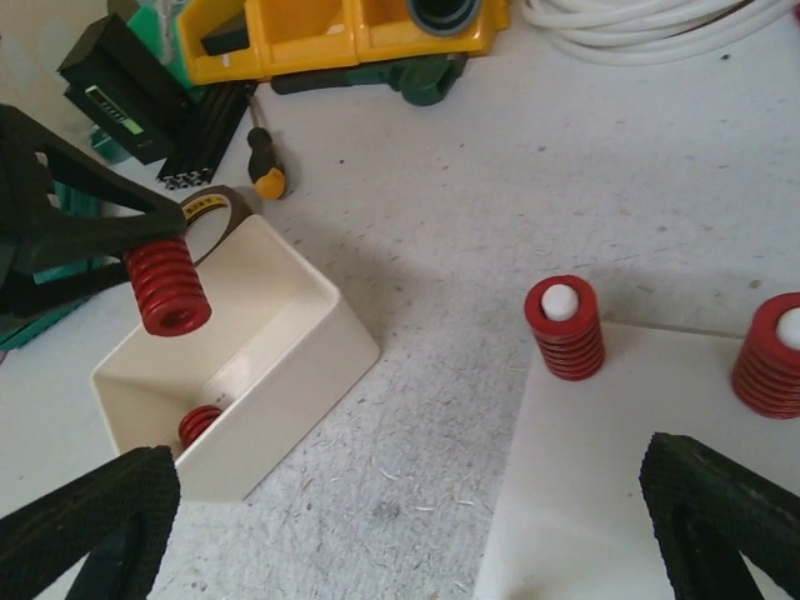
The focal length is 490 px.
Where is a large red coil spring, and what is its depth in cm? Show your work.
Location: (570, 344)
Edge pixels: (534, 333), (598, 323)
Size in the image = sqrt((598 - 534)**2 + (333 - 323)**2) = 65 px
True size ~ 2.6 cm
Depth = focal length * true size / size in the image = 490 * 2.6 / 65 = 19.6 cm
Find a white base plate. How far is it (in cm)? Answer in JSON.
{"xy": [570, 536], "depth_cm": 20.9}
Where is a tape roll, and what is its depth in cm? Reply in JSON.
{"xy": [215, 199], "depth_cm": 44.4}
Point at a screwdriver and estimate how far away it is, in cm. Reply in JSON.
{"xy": [265, 168], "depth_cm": 41.5}
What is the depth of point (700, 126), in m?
0.294
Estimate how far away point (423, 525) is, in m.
0.245
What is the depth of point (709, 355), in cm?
22.8
